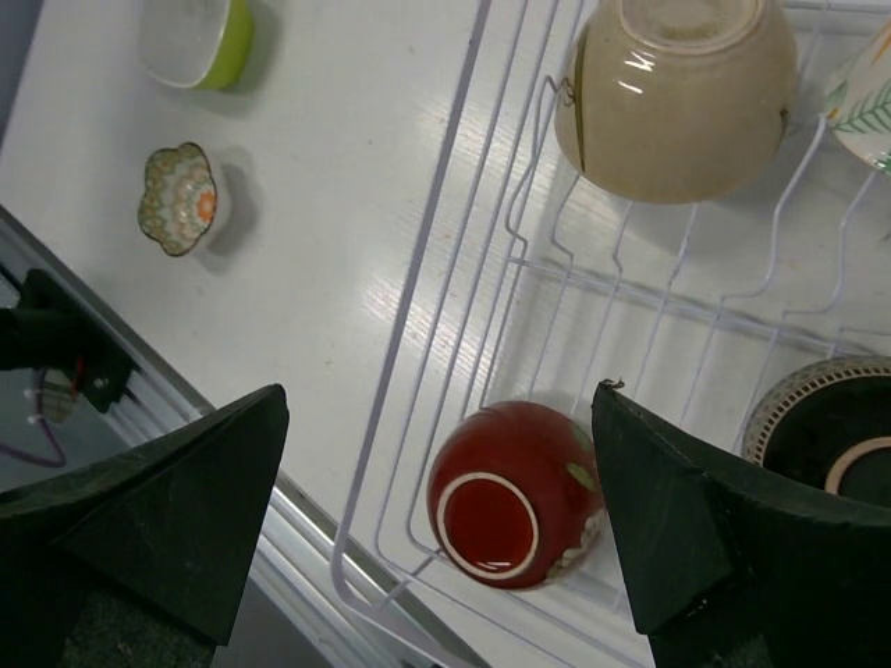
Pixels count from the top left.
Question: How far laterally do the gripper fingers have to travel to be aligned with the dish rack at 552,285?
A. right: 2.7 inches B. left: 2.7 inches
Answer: A

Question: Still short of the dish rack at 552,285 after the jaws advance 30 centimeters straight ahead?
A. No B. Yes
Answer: A

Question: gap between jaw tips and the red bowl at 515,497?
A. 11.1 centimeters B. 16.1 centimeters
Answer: B

